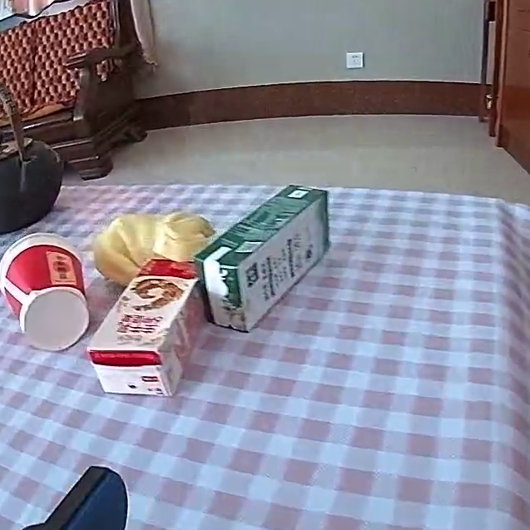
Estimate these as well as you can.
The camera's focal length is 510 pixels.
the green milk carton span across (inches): 2.5
